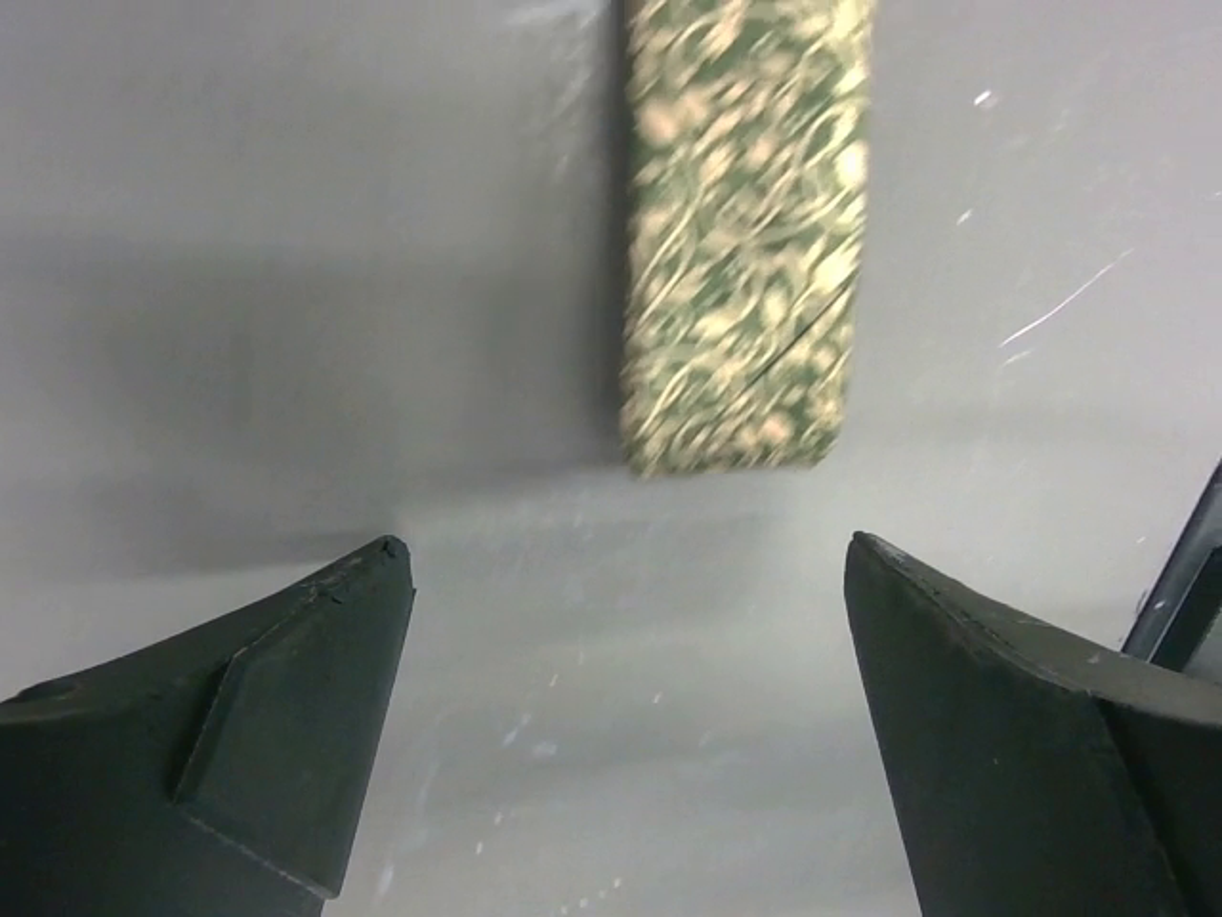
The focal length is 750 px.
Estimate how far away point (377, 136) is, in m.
0.119
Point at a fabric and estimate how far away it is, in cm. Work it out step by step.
Pixel: (745, 86)
Edge pixels: (630, 235), (859, 239)
Size in pixels = √((859 − 630)² + (239 − 235)²) = 229 px
Real size ≈ 3.8 cm
Distance from the camera = focal length × real size ÷ size in pixels = 750 × 3.8 ÷ 229 = 12.4 cm
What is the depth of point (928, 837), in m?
0.108
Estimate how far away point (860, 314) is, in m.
0.153
